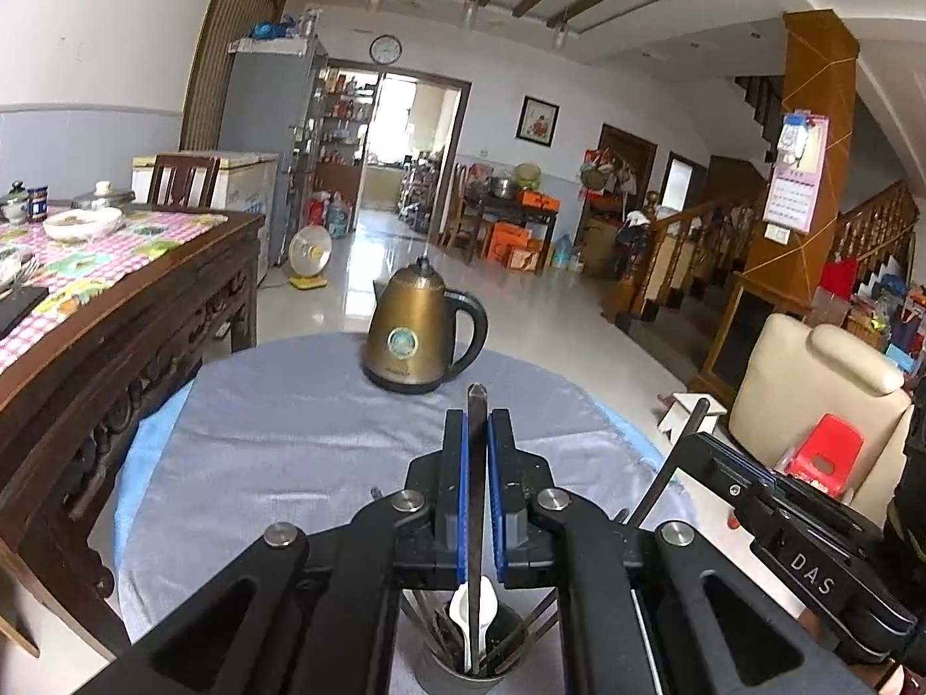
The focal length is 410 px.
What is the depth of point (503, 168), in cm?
475.2
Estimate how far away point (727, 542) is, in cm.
116.3
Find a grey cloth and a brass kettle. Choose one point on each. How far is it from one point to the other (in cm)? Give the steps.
Grey cloth: at (272, 445), depth ≈ 50.3 cm
Brass kettle: at (416, 332), depth ≈ 68.3 cm
Gap in the image plane ≈ 24.2 cm
Depth gap = 68.3 - 50.3 = 18.0 cm
Total distance = sqrt(gap in the image plane^2 + depth gap^2) = sqrt(24.2^2 + 18.0^2) = 30.2 cm
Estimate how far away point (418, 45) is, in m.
3.932
